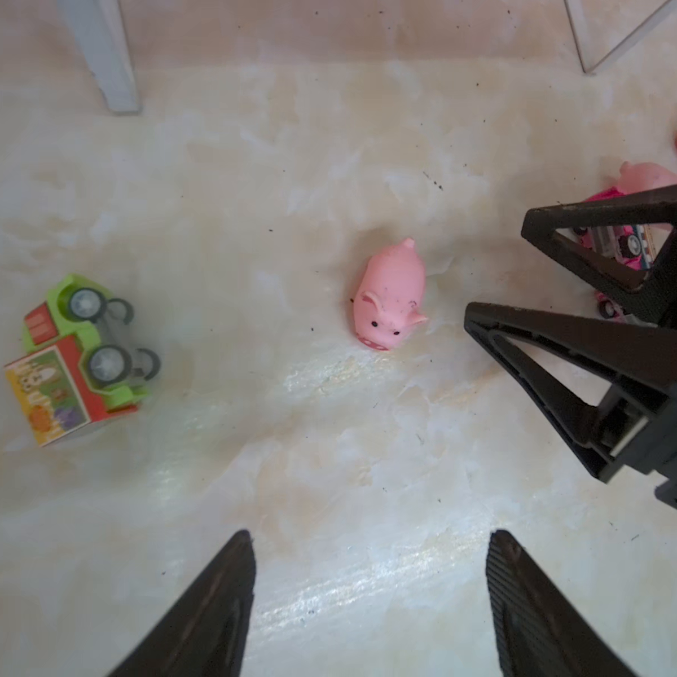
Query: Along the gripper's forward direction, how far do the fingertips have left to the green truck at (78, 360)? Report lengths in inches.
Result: 2.0 inches
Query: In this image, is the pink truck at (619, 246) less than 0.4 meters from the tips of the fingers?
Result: Yes
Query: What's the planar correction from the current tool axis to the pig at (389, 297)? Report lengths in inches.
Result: Right: 0.3 inches, up: 0.9 inches
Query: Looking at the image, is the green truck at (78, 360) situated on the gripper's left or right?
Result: Left
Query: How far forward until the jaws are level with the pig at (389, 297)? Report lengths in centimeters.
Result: 9.8 centimeters
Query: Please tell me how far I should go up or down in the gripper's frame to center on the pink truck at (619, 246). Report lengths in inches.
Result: Up: 1.2 inches
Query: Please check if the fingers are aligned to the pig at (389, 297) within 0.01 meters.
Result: No
